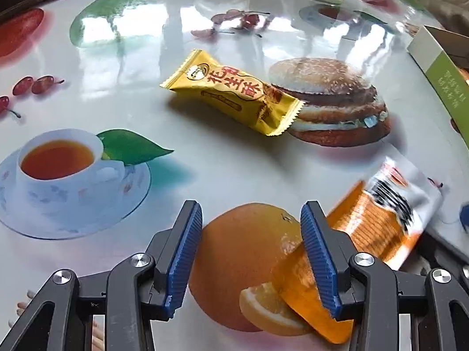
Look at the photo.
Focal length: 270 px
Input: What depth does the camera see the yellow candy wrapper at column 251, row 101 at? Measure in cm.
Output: about 14.8 cm
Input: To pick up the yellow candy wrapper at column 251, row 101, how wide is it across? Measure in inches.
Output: about 1.1 in
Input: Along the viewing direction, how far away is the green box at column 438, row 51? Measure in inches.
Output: about 8.2 in
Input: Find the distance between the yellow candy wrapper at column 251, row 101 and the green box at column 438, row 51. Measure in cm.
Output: about 20.3 cm
